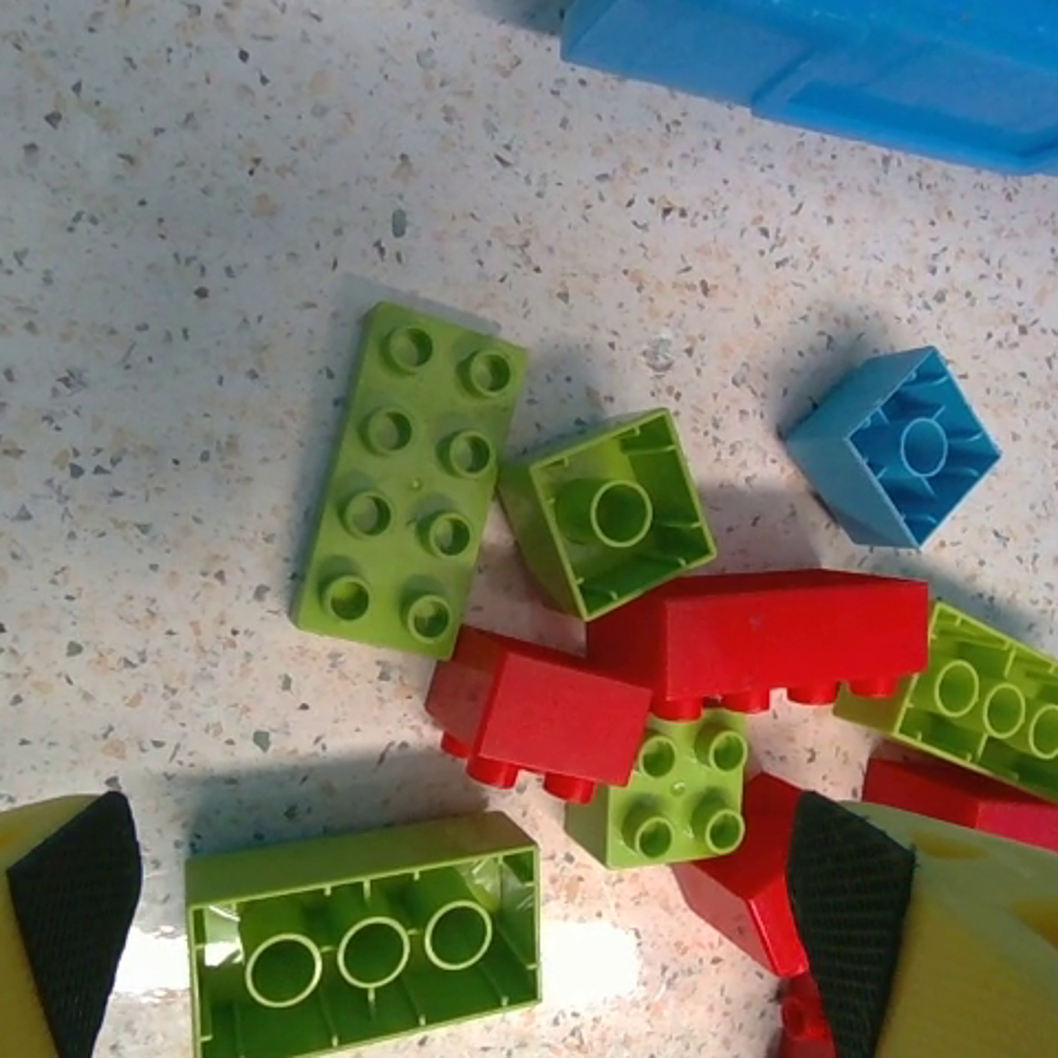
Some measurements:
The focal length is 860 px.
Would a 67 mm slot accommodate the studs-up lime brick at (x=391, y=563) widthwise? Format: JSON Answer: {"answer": true}
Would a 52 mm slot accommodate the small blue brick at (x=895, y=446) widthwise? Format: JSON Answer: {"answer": true}
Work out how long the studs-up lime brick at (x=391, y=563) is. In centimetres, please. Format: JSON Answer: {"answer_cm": 6.2}
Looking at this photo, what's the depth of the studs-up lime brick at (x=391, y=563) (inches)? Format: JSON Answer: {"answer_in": 6.4}
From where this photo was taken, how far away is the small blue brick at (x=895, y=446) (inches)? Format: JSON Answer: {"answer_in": 7.2}
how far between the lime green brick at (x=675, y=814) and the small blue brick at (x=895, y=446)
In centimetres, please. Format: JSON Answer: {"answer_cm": 9.1}
